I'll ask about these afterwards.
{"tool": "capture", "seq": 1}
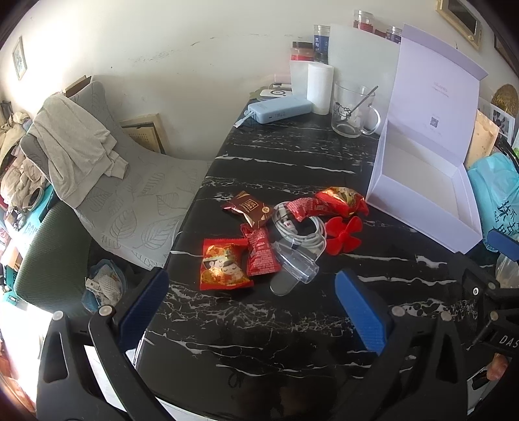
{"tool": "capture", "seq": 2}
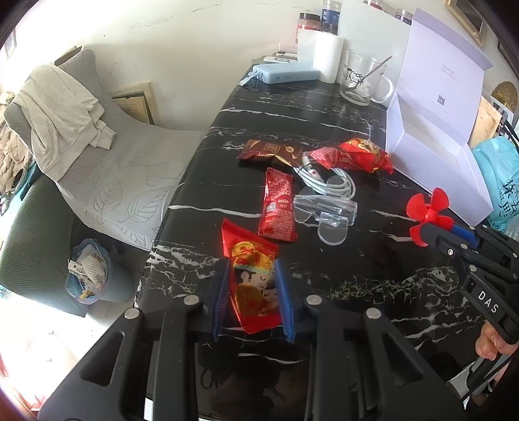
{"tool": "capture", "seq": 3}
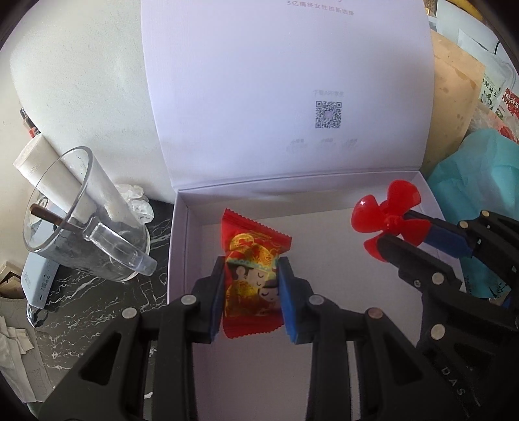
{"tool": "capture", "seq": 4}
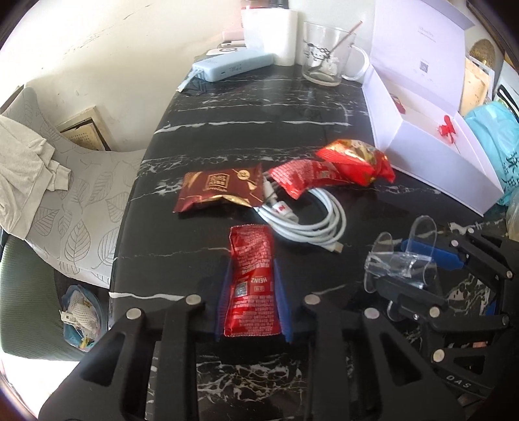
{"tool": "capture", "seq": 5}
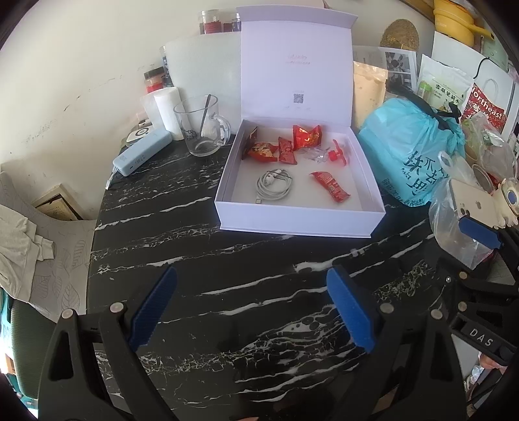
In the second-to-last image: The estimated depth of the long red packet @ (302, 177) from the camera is 13.9 cm.
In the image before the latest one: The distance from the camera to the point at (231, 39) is 36.1 cm.
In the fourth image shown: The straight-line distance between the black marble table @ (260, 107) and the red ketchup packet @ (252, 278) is 21.0 cm.
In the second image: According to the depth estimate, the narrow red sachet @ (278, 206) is 17.7 cm from the camera.
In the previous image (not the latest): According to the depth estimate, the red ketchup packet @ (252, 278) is 10.5 cm from the camera.
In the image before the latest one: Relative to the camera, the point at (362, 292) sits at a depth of 11.7 cm.
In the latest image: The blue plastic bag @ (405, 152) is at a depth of 22.4 cm.
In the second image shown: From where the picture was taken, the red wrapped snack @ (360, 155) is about 20.1 cm away.
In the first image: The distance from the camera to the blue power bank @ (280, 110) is 40.7 cm.
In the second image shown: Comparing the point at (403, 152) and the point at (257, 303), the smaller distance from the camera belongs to the point at (257, 303).
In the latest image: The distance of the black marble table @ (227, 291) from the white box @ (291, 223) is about 12.0 cm.
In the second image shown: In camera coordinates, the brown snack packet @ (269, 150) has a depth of 21.4 cm.
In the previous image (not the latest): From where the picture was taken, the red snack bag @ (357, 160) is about 13.5 cm away.
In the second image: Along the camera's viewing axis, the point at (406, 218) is 18.7 cm out.
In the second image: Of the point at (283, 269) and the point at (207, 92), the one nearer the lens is the point at (283, 269).
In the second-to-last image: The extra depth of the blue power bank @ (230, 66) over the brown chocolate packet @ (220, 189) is 12.7 cm.
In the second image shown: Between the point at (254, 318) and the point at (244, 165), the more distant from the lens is the point at (244, 165).
